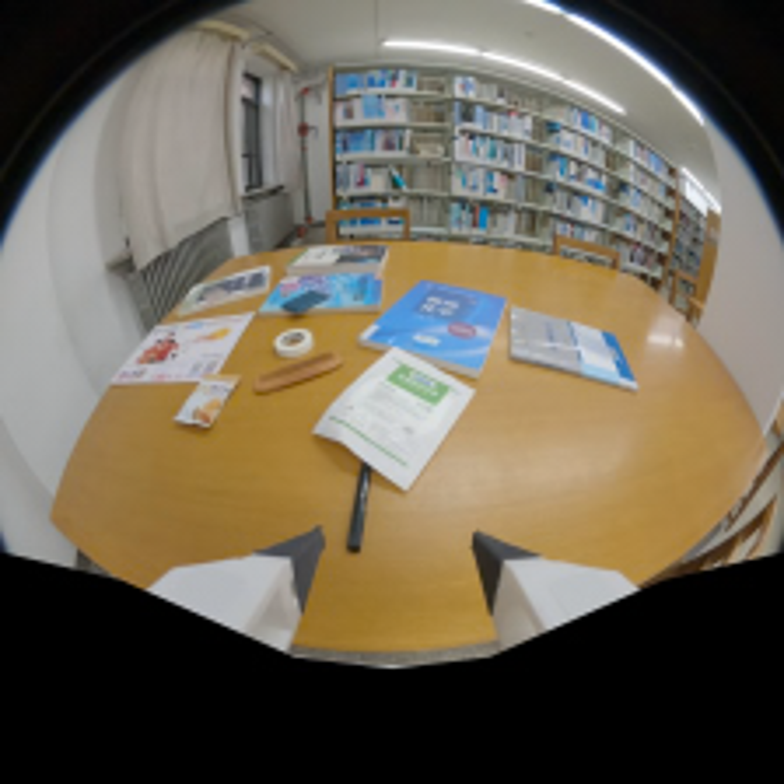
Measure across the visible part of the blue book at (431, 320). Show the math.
Physical span: about 19.2 cm
Edge pixels: (391, 309), (492, 339)
Apparent span = sqrt((492 - 391)^2 + (339 - 309)^2) = 105 px
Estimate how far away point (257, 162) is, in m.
2.719
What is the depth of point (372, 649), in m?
0.189
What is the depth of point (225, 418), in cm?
37.9
